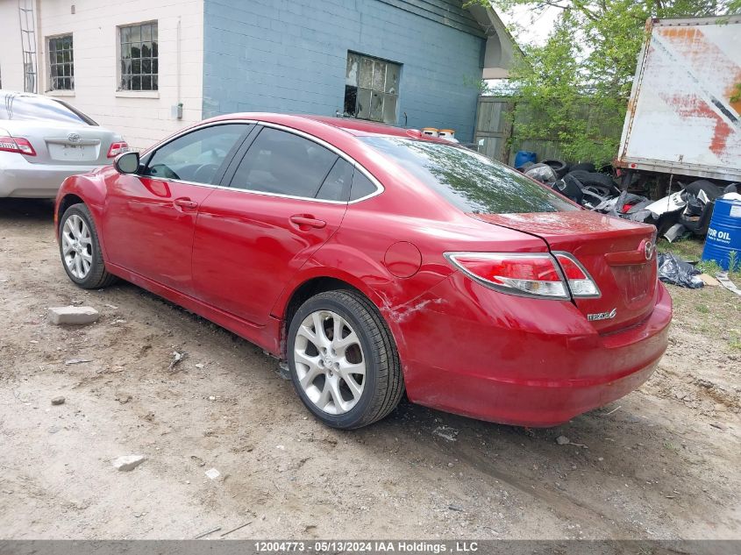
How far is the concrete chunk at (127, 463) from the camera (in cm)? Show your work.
Opposite edges: (112, 464), (145, 460)
Physical size: about 15.0 cm
Size in the image = sqrt((145 - 112)^2 + (464 - 460)^2) = 33 px
Focal length: about 570 px
Depth = focal length * physical size / size in the image = 570 * 15.0 / 33 = 259.1 cm
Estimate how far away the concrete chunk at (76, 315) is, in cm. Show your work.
Opposite edges: (47, 315), (100, 315)
Physical size: about 37.1 cm
Size in the image = 100 - 47 = 53 px
Depth = focal length * physical size / size in the image = 570 * 37.1 / 53 = 399.0 cm
